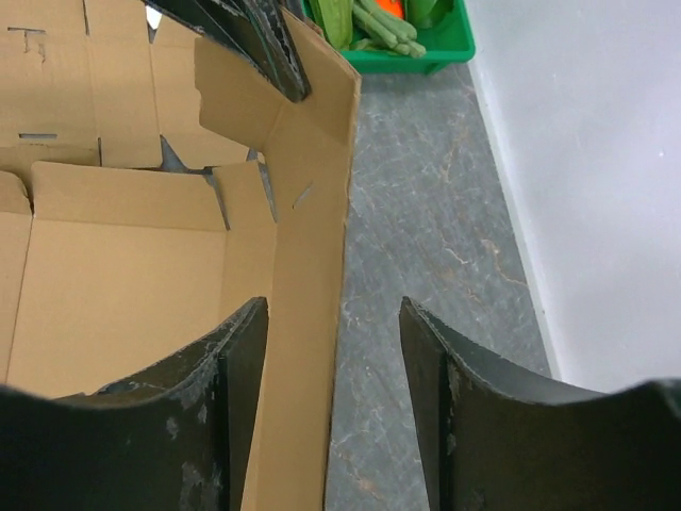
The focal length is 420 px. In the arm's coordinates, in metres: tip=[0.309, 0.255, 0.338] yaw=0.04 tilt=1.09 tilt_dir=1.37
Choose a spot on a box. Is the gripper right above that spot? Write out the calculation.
Box: pixel (123, 265)
Going straight down, the gripper lands at: (209, 318)
Gap right in the image: about -0.084 m
Gap up in the image: about 0.052 m
Image right, in the arm's axes = (cos(yaw), sin(yaw)) = (cos(0.04), sin(0.04)) = (0.999, 0.040)
Image up, in the arm's axes = (-sin(yaw), cos(yaw)) = (-0.040, 0.999)
Move = gap right * image right + gap up * image up = -0.084 * (0.999, 0.040) + 0.052 * (-0.040, 0.999) = (-0.086, 0.049) m
Target = tip + move = (0.309, 0.255) + (-0.086, 0.049) = (0.223, 0.304) m
Distance to move = sqrt((-0.086)^2 + 0.049^2) = 0.099 m
Lined up (within 0.02 m)? 0.099 >= 0.02, so no
